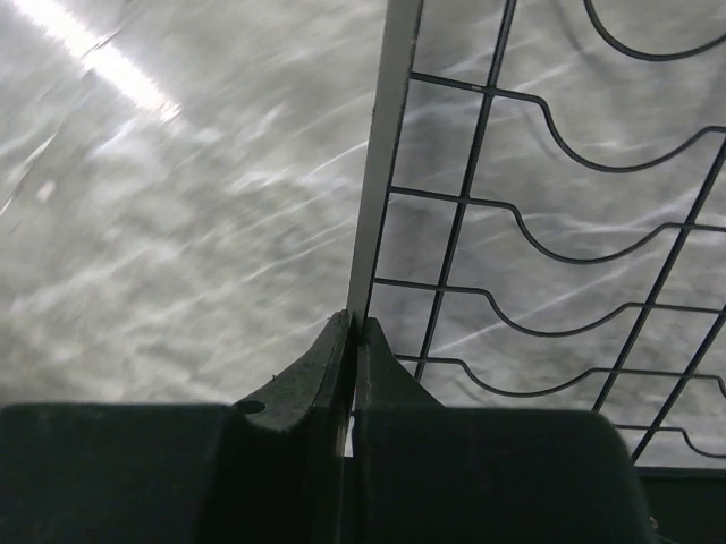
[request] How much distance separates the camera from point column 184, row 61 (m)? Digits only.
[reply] 0.146
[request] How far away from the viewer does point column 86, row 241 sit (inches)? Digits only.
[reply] 6.9
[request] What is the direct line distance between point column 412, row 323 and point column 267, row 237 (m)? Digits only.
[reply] 0.077
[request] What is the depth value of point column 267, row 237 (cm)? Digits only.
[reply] 18.0
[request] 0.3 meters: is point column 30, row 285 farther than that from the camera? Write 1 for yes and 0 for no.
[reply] 0
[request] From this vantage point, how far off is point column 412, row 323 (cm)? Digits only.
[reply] 20.7
